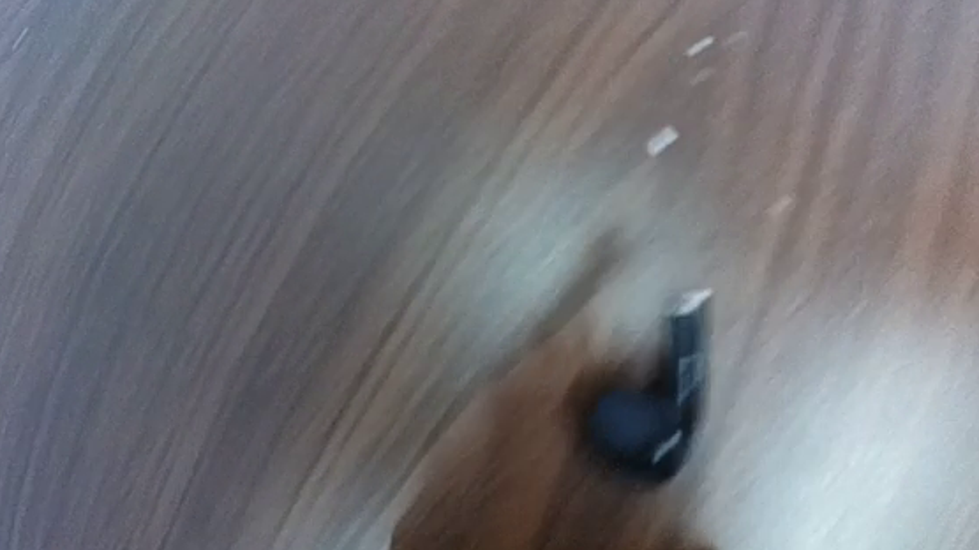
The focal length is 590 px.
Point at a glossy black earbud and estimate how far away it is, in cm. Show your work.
Location: (639, 432)
Endpoints: (621, 470), (709, 293)
Apparent span = √((709 - 621)² + (470 - 293)²) = 198 px
True span ≈ 3.4 cm
Distance = focal length × true span / apparent span = 590 × 3.4 / 198 = 10.1 cm
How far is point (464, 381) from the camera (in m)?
0.10
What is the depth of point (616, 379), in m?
0.10
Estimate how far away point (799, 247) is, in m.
0.10
